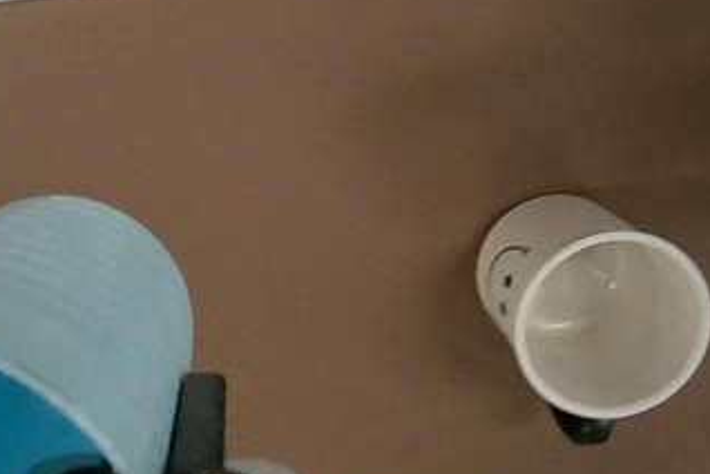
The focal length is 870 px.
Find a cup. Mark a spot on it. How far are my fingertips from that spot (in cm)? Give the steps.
Where the fingertips would meet: pixel (176, 446), depth ≈ 16.4 cm
Cup: pixel (603, 309), depth ≈ 47.2 cm
Forward = object depth − fingertip depth = 47.2 − 16.4 = 30.8 cm
Right of the fingertips ≈ 21.5 cm
Down from the fingertips ≈ 4.2 cm
Distance = √(forward² + right² + down²) = √(30.8² + 21.5² + 4.2²) = 37.8 cm
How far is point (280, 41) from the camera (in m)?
0.47
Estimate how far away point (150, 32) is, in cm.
46.5
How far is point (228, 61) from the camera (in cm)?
46.8
